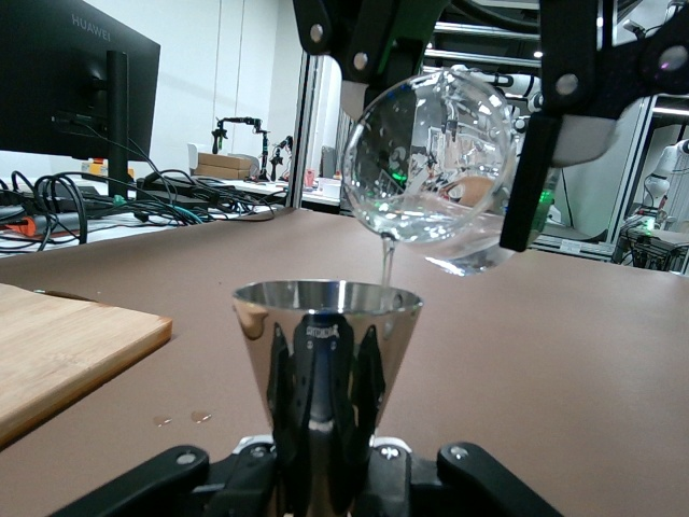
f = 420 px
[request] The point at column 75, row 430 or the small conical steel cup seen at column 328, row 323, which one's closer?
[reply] Looks like the small conical steel cup seen at column 328, row 323.
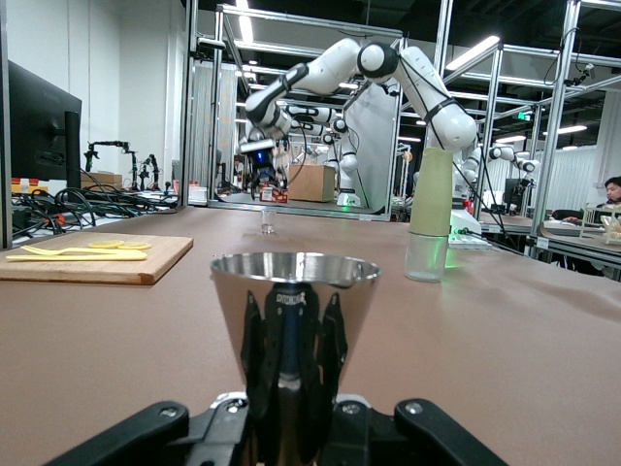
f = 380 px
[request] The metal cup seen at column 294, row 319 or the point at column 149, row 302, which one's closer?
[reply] Looks like the metal cup seen at column 294, row 319.
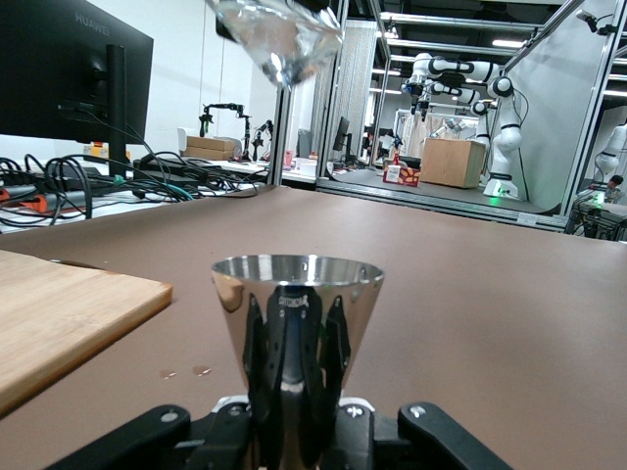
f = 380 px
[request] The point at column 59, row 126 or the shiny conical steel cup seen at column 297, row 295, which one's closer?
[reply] Looks like the shiny conical steel cup seen at column 297, row 295.
